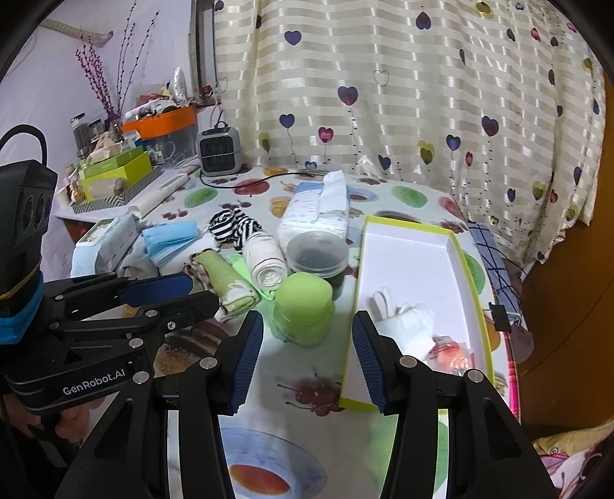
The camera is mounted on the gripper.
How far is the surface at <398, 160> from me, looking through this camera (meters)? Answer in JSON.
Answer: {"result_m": 0.639}
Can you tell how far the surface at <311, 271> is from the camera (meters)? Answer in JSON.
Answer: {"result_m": 0.235}
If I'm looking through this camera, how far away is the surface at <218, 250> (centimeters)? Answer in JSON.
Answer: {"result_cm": 34.9}
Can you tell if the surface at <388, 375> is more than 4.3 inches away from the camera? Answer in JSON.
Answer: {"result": false}
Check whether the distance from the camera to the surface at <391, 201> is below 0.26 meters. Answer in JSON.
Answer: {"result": false}
